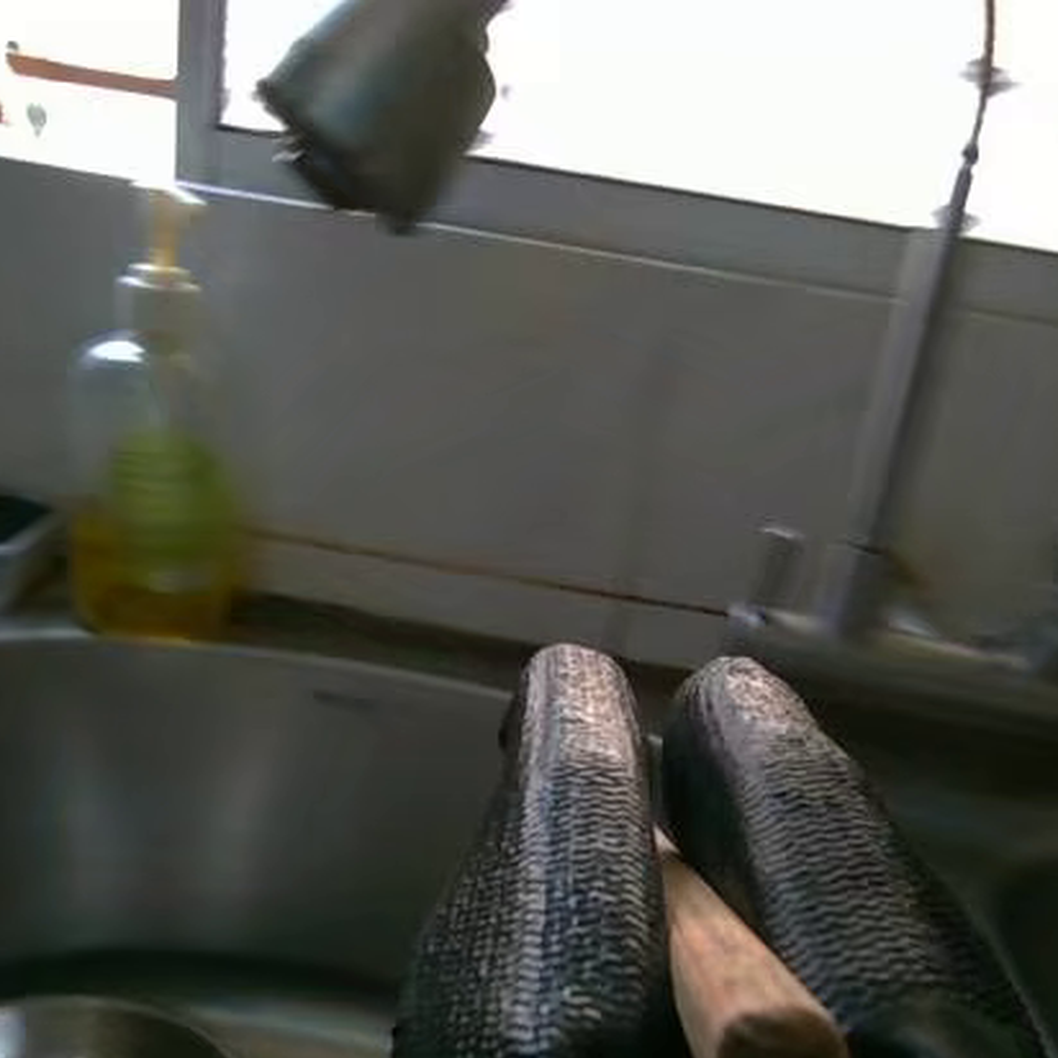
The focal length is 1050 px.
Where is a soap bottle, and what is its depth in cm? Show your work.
Location: (152, 520)
Edges: (154, 186), (154, 635)
Size in the image = 635 - 186 = 449 px
Physical size ≈ 18.7 cm
Distance = focal length × physical size / size in the image = 1050 × 18.7 / 449 = 43.7 cm
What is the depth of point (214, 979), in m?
0.50
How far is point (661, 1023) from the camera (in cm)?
5.9
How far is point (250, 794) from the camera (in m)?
0.48
